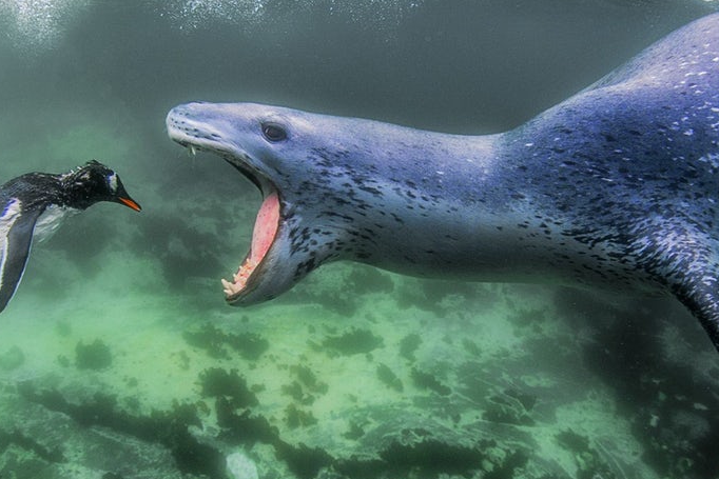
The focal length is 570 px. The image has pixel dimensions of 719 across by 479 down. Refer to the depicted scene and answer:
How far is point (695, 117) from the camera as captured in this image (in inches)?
122

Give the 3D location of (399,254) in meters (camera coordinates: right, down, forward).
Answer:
(0.22, 0.08, 3.12)

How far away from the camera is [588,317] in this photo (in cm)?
633

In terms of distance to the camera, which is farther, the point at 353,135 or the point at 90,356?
the point at 90,356

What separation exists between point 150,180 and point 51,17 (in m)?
17.9

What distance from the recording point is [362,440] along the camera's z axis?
14.8 ft

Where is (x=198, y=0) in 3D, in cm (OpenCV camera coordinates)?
(-597, -889, 2205)

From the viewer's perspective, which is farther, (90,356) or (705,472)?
(90,356)

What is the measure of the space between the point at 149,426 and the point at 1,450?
120 cm

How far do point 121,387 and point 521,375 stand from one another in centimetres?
373

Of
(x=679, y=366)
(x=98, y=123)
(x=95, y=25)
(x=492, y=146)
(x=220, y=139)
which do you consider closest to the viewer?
(x=220, y=139)

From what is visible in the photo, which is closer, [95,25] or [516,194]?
[516,194]

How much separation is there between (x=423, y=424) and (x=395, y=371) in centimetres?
79

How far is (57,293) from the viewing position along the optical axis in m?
7.36

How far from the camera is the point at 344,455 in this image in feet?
14.4

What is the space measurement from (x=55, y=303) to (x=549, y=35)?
29.7 meters

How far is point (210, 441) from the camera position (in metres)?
4.64

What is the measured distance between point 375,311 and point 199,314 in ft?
6.50

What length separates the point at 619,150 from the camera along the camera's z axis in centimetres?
307

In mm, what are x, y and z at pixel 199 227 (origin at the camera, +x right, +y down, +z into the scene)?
(-2305, -158, 8414)

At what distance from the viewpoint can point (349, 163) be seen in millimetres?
2971

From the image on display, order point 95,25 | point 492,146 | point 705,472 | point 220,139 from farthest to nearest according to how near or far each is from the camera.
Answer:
point 95,25, point 705,472, point 492,146, point 220,139

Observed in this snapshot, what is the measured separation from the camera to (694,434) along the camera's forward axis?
15.4 feet
